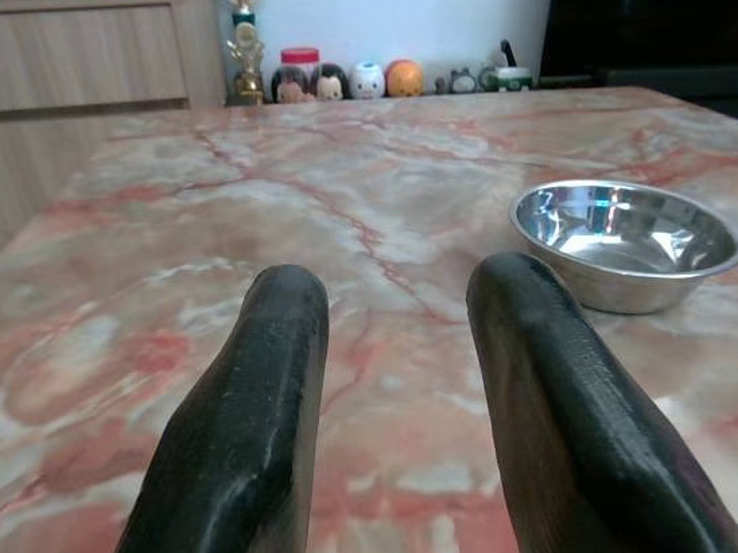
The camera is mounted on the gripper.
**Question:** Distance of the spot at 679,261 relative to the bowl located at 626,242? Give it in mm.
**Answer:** 38 mm.

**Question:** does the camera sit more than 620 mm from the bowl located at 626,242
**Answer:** No.

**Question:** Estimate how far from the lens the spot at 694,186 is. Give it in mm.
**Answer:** 546 mm.

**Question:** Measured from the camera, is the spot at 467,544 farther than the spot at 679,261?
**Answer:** No.

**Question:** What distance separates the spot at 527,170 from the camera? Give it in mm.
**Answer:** 592 mm.

